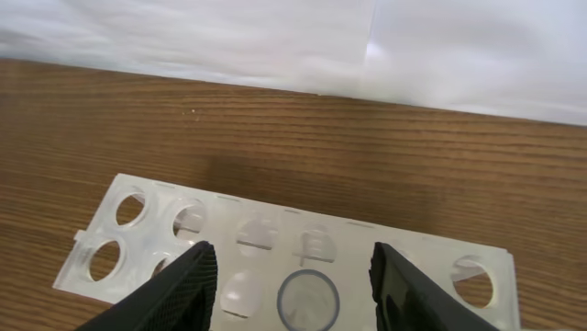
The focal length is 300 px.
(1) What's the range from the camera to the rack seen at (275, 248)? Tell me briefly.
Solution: It's roughly 0.128m from the lens.
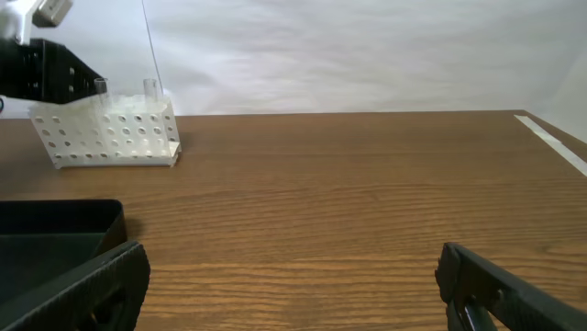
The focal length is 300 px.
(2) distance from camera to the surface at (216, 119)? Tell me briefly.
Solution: It's 0.599m away.
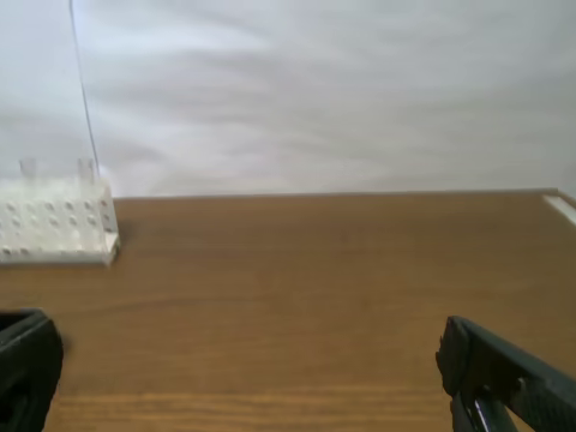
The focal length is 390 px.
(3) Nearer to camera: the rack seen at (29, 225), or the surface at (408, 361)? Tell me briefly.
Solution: The surface at (408, 361) is closer.
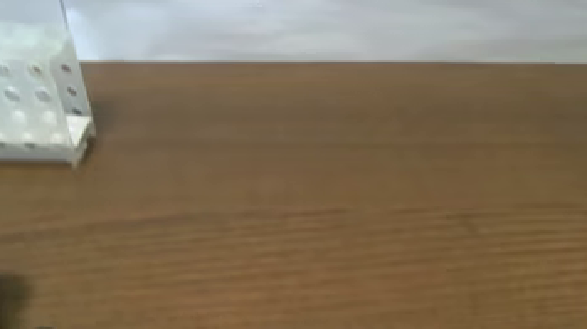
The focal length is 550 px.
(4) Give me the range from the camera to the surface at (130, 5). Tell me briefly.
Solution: Maybe 0.577m.
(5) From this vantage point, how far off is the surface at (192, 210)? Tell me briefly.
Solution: The camera is 0.397m from the surface at (192, 210).
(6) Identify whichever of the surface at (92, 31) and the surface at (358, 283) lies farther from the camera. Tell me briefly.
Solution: That's the surface at (92, 31).
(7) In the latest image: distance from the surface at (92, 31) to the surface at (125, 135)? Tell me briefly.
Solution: Close to 0.166m.
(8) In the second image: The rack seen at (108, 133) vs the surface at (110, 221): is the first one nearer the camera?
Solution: No
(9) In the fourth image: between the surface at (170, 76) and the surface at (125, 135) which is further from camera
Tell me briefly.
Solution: The surface at (170, 76) is further.
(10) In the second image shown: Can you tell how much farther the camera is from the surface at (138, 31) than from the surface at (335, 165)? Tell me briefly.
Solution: Close to 0.069m.
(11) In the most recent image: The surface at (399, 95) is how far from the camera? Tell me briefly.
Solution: I'd say 0.547m.
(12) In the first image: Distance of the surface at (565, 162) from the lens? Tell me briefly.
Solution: Maybe 0.233m.
